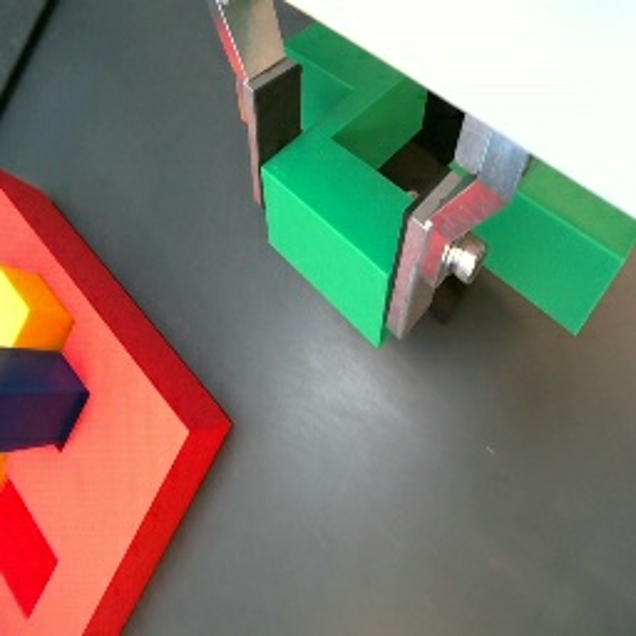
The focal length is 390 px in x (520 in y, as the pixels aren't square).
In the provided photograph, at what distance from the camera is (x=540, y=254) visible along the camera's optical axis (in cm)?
14.9

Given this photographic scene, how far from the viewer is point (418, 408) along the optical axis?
228 mm

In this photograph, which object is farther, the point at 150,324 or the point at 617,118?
the point at 150,324

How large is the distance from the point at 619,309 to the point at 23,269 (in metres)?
0.356

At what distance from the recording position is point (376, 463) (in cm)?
23.2

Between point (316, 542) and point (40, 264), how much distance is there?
0.220m

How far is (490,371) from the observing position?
219 millimetres

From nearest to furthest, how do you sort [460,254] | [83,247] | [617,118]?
[617,118], [460,254], [83,247]

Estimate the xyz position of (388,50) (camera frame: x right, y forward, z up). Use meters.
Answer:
(0.016, 0.079, 0.041)

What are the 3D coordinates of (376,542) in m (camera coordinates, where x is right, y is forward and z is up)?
(0.039, 0.227, -0.098)

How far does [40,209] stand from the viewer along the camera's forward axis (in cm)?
28.9

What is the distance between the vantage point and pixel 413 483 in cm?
22.5

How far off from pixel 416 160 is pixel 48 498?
0.882ft

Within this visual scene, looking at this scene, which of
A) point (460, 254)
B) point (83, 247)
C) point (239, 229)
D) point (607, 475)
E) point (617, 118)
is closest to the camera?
point (617, 118)

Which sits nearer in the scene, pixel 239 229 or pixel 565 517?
pixel 565 517

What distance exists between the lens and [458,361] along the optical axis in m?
0.225

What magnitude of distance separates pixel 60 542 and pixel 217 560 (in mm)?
92

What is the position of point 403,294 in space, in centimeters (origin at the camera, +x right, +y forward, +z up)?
(3.0, 12.4, 0.6)

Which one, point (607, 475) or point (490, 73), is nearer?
point (490, 73)

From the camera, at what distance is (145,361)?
0.760ft

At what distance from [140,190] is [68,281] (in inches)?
3.33

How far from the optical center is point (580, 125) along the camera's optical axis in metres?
0.061

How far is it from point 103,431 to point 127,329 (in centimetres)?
5.0
